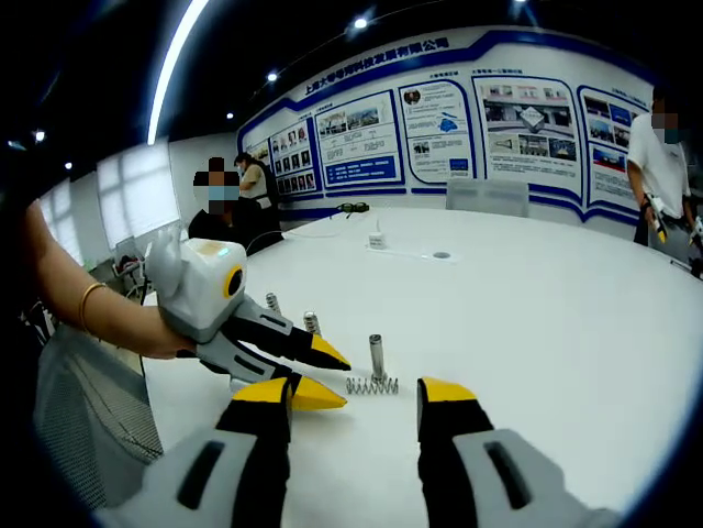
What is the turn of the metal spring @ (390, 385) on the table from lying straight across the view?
9 degrees.
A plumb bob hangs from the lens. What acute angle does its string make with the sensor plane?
22 degrees.
